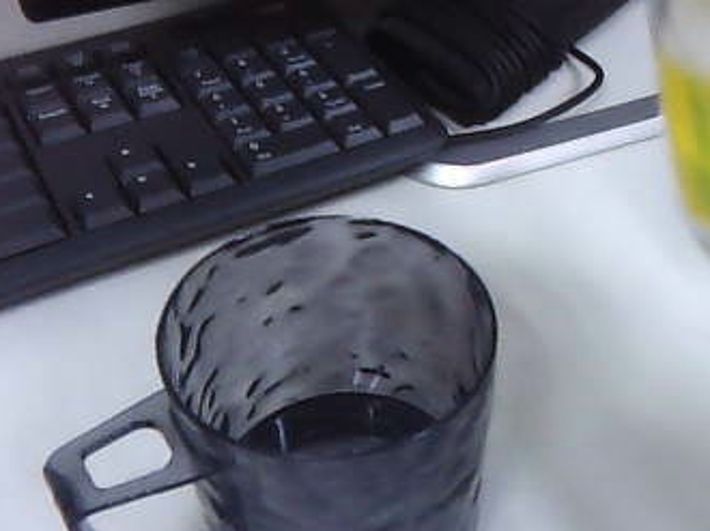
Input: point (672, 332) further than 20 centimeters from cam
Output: yes
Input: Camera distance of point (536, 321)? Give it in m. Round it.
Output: 0.35 meters
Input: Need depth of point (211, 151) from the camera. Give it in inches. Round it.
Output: 16 inches
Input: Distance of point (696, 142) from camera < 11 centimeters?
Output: no
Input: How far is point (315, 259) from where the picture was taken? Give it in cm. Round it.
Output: 26 centimeters
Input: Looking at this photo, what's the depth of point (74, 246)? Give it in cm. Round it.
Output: 36 centimeters
